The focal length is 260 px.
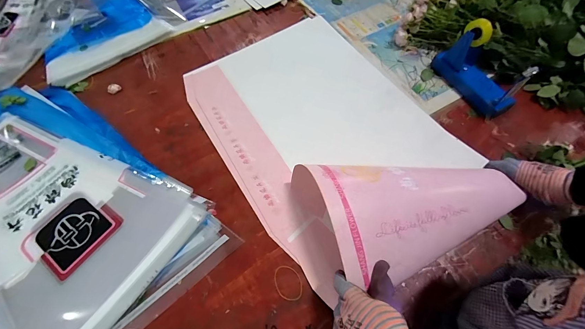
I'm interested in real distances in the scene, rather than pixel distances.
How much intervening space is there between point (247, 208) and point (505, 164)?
50.6cm

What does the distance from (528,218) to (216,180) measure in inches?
24.56

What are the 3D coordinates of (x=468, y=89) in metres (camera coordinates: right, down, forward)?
(0.422, -0.181, 0.630)

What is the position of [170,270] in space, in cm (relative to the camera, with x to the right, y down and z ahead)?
(-22.1, 19.3, 46.8)

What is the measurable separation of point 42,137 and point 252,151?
484mm

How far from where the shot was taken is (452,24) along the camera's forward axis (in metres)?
0.667

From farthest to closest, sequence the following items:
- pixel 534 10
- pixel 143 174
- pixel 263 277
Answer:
1. pixel 534 10
2. pixel 143 174
3. pixel 263 277

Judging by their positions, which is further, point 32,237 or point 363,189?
point 32,237

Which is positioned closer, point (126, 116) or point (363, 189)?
point (363, 189)

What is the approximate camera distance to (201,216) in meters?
0.488

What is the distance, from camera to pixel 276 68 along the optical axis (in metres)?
0.685

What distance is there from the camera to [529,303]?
28.8 centimetres

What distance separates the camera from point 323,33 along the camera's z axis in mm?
752

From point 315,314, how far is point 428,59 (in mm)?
685

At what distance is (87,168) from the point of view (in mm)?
542

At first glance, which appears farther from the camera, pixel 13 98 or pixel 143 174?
pixel 13 98

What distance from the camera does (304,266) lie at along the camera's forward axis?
470 mm

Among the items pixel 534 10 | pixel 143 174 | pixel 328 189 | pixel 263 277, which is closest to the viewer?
pixel 328 189

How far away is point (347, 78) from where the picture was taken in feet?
2.228

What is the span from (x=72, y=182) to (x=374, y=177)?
1.968 feet

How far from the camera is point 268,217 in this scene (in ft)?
1.692

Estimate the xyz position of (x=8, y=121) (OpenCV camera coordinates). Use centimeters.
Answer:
(-67.5, -10.2, 60.9)

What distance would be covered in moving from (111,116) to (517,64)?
101.2cm
